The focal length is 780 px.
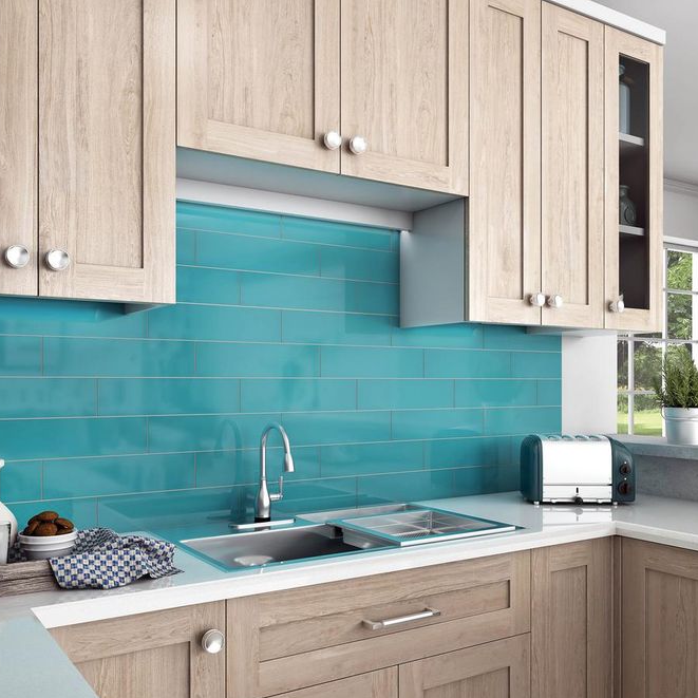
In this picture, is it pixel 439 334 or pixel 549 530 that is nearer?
pixel 549 530

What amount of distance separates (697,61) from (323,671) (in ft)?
9.46

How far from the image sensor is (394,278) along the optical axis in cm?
258

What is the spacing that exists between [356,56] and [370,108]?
137 mm

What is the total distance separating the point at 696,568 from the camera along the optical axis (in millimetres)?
2084

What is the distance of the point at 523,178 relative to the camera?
239 cm

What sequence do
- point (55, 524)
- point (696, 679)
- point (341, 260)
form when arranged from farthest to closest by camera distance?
1. point (341, 260)
2. point (696, 679)
3. point (55, 524)

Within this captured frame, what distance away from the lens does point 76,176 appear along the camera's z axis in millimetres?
1670

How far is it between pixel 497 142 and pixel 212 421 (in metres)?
1.18

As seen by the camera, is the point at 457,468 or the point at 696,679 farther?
the point at 457,468

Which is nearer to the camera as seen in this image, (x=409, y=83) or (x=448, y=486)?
(x=409, y=83)

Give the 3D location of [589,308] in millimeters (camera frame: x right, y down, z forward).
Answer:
(789, -131, 2555)

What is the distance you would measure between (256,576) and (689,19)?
2.55m

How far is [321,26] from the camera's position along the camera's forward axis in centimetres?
200

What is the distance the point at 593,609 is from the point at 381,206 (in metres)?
1.36

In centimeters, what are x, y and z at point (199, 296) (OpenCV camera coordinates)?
(-43, -15, 221)

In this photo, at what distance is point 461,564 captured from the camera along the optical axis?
1.97 meters

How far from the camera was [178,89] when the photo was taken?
1.80m

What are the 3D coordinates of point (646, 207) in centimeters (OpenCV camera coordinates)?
(104, -49, 272)

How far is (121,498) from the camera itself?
207cm

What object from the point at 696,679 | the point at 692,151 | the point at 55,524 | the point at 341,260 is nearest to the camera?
the point at 55,524

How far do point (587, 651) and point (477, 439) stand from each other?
80cm

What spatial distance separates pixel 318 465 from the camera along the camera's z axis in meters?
2.42
